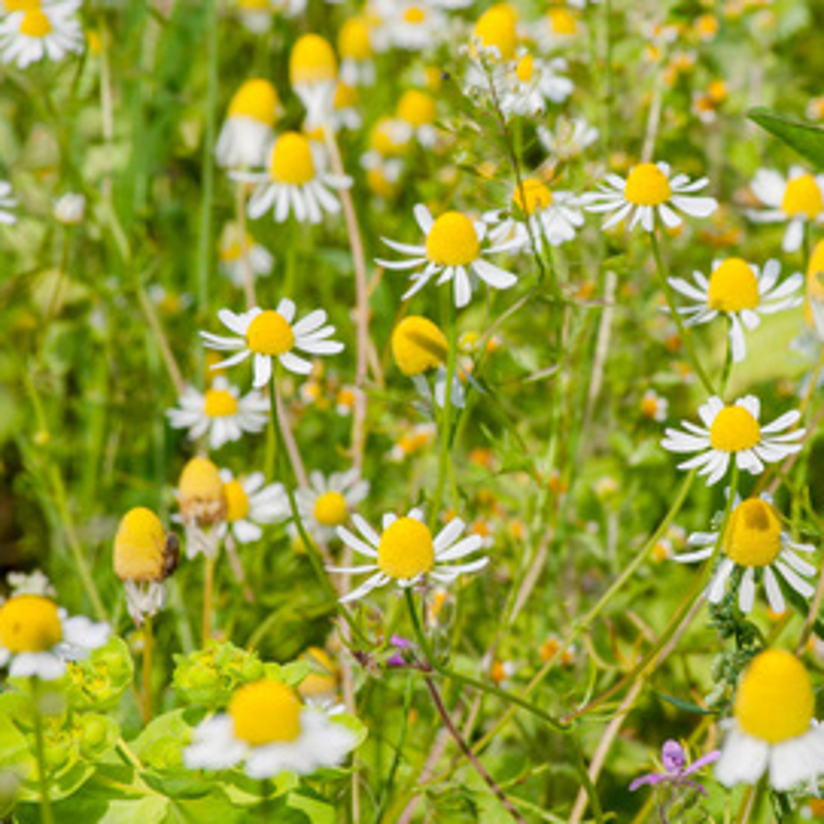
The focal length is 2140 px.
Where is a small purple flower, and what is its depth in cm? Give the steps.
Pixel: (676, 767)
Edge pixels: (633, 782), (719, 755)
Span in the image = sqrt((719 - 633)**2 + (782 - 755)**2) = 90 px
Physical span ~ 1.2 cm
Depth = focal length * physical span / span in the image = 2140 * 1.2 / 90 = 28.5 cm
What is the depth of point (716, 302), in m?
0.342
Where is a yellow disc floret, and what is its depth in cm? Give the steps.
Pixel: (773, 697)
Edge pixels: (773, 743), (776, 652)
Span in the image = sqrt((776 - 773)**2 + (743 - 652)**2) = 91 px
Physical span ~ 1.1 cm
Depth = focal length * physical span / span in the image = 2140 * 1.1 / 91 = 25.9 cm
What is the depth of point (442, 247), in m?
0.326
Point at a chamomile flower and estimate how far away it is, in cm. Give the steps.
Pixel: (269, 734)
Edge pixels: (193, 734), (354, 737)
Span in the image = sqrt((354 - 193)**2 + (737 - 734)**2) = 161 px
Physical span ~ 2.0 cm
Depth = focal length * physical span / span in the image = 2140 * 2.0 / 161 = 26.6 cm
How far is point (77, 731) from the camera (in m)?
0.292
